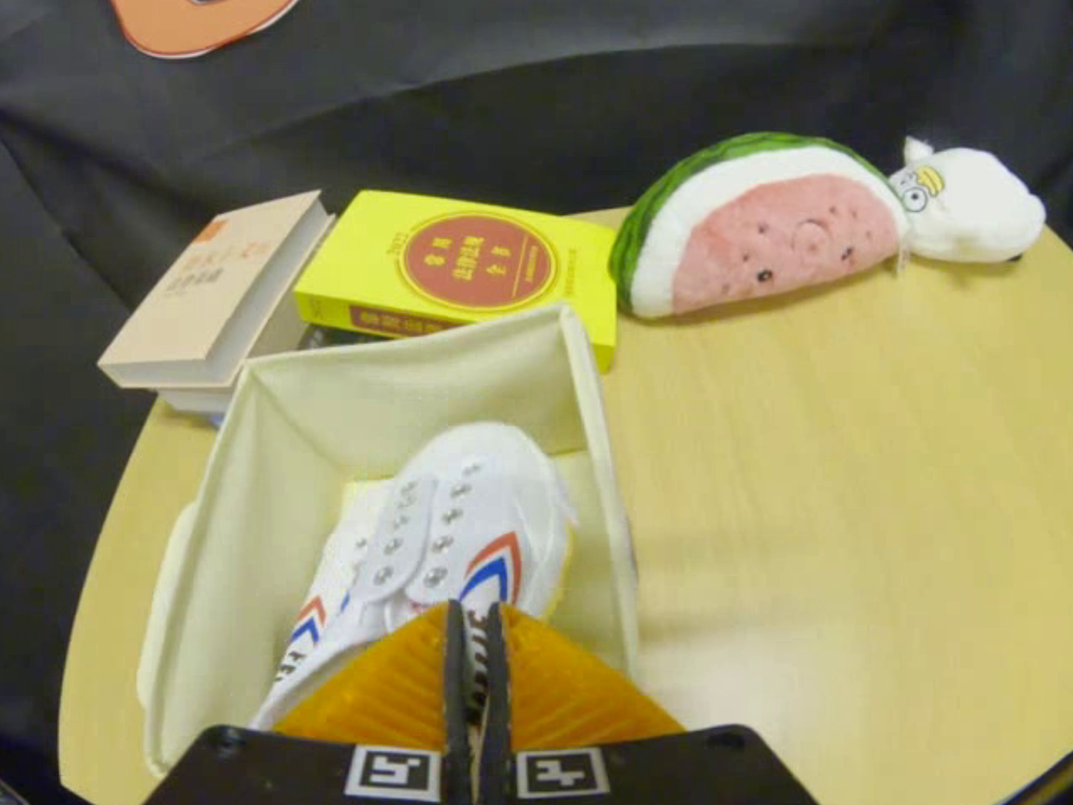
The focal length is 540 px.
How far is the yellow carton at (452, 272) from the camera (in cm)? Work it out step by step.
Physical size: about 25.3 cm
Edges: (317, 252), (615, 298)
Apparent size = sqrt((615 - 317)^2 + (298 - 252)^2) = 302 px
Distance = focal length * physical size / apparent size = 540 * 25.3 / 302 = 45.2 cm
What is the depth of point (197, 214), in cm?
63.1
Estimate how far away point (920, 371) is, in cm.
34.6
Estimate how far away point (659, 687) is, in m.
0.247
